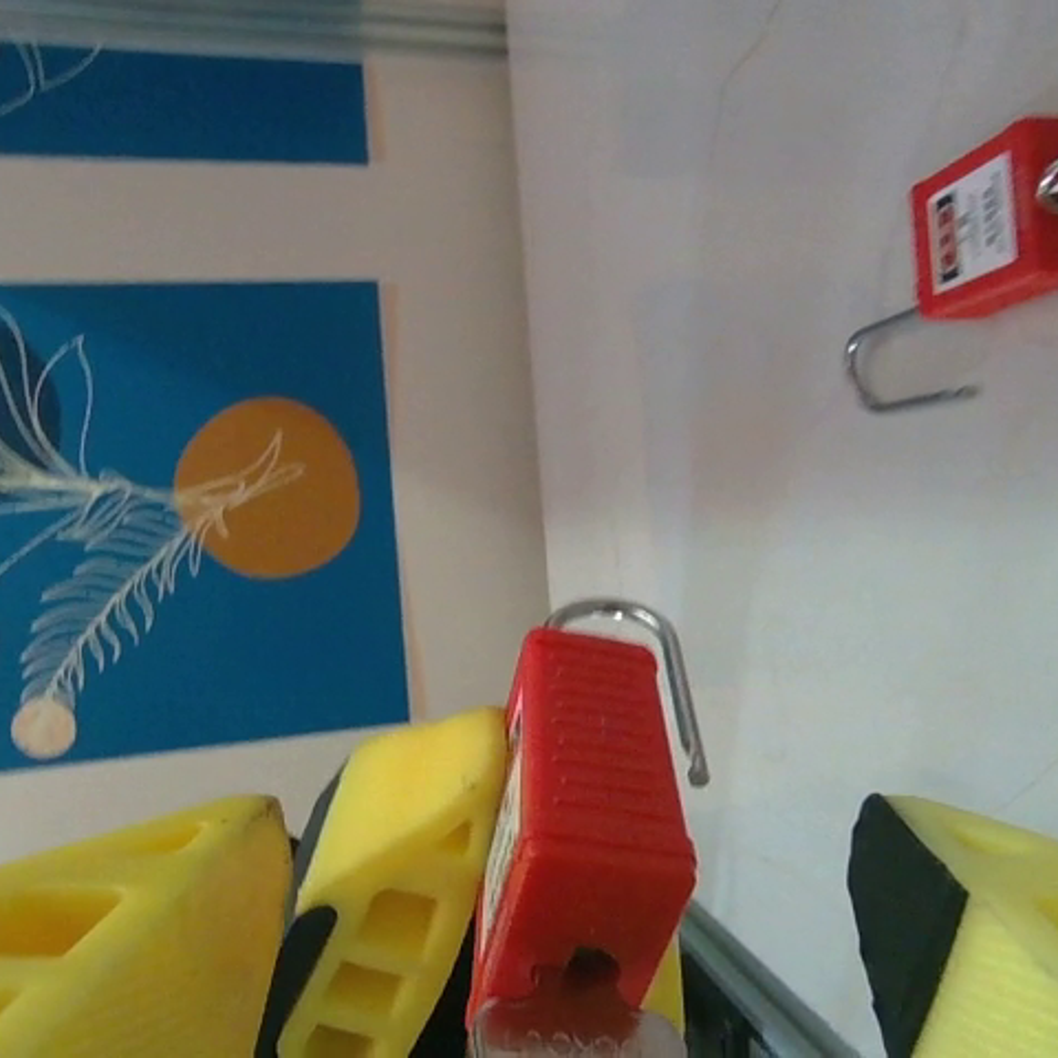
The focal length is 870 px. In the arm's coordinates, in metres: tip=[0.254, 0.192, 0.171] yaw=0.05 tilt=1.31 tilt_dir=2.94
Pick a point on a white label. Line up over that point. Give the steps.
White label: pixel (970, 214)
Where the gripper would land: (574, 838)
Error right in the picture: about -0.117 m (measured in the arm's xy plane; from this camera angle, the point appears right of the landing spot)
Error up in the picture: about 0.085 m
Picture right, in the arm's axes = (cos(yaw), sin(yaw)) = (cos(0.05), sin(0.05)) = (0.999, 0.050)
Picture up, in the arm's axes = (-sin(yaw), cos(yaw)) = (-0.050, 0.999)
Move = error right * picture right + error up * picture up = -0.117 * (0.999, 0.050) + 0.085 * (-0.050, 0.999) = (-0.121, 0.079) m
Goal = tip + move = (0.254, 0.192) + (-0.121, 0.079) = (0.133, 0.271) m
Distance to move = sqrt((-0.121)^2 + 0.079^2) = 0.145 m
Lined up to begin with (within 0.02 m)? 0.145 >= 0.02, so no
